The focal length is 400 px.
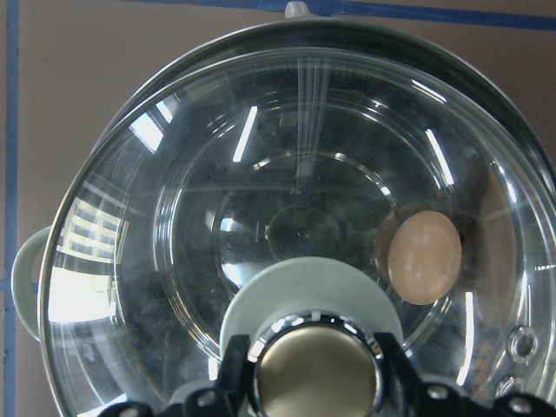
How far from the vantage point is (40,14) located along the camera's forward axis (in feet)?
1.007

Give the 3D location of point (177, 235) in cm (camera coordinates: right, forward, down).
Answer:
(-6.8, 25.7, 1.9)

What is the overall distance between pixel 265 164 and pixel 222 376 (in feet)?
0.520

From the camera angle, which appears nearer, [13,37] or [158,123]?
[158,123]

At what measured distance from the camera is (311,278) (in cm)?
14.9

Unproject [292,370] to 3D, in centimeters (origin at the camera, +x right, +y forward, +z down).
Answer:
(0.3, 12.5, 5.1)

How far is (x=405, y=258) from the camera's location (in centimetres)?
24.7

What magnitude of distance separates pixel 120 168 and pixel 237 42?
0.080 m

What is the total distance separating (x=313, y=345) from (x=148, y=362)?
0.429 ft

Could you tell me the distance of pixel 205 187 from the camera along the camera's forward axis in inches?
10.07

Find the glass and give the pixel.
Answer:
(423, 257)

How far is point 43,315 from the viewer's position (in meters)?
0.178

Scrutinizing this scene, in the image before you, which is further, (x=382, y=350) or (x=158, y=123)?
(x=158, y=123)

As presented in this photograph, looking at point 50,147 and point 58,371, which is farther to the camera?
point 50,147

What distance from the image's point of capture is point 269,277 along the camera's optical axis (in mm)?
149

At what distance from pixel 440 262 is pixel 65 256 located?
20.3 centimetres

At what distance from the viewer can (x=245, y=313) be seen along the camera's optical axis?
14.6 centimetres

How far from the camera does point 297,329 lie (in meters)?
0.127
